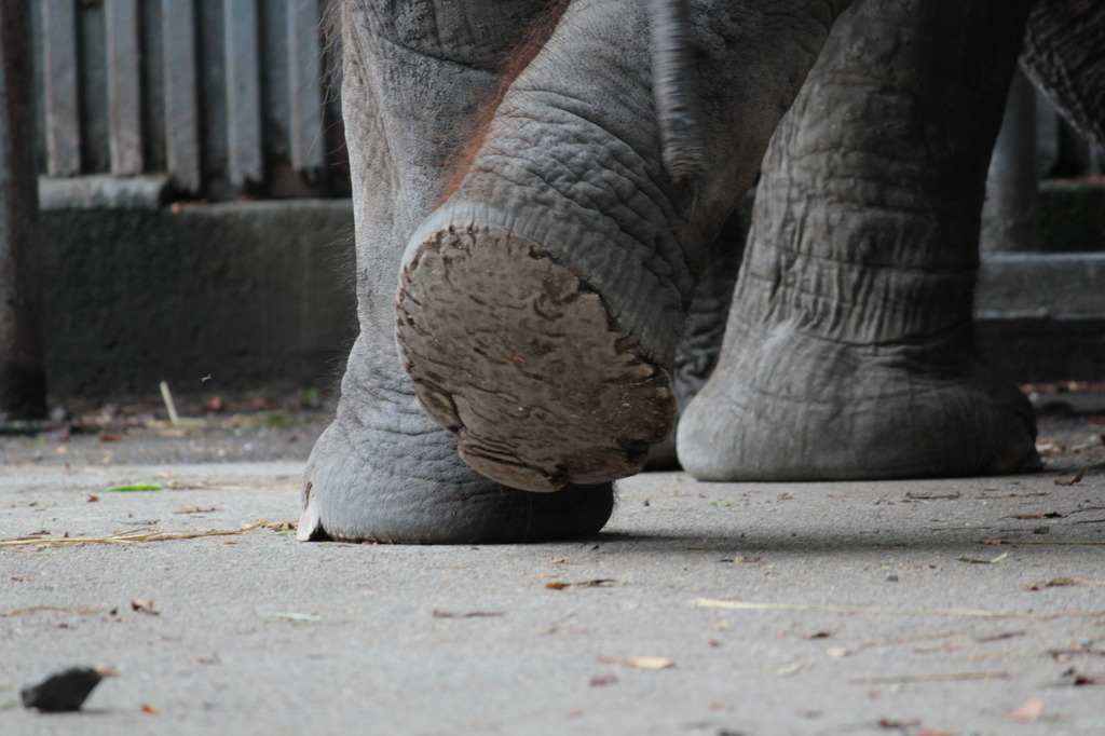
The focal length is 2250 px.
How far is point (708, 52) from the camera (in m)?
2.549
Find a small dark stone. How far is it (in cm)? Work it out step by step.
Location: (60, 690)
Edge pixels: (24, 703), (103, 677)
Size in the image = sqrt((103 - 24)**2 + (703 - 677)**2) = 83 px
Actual size ~ 7.5 cm
Depth = focal length * actual size / size in the image = 2250 * 7.5 / 83 = 203.3 cm
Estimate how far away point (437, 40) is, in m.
2.714
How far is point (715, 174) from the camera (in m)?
2.570
